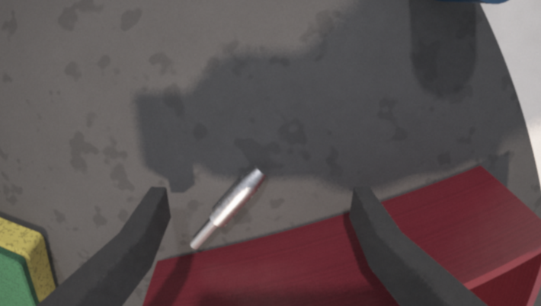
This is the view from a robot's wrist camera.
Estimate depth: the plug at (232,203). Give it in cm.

11.7

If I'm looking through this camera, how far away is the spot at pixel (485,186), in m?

0.112

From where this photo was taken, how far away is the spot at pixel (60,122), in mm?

109

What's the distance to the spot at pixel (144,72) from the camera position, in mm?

103

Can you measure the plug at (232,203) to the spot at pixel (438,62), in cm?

9.1

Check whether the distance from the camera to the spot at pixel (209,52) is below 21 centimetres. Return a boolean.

True

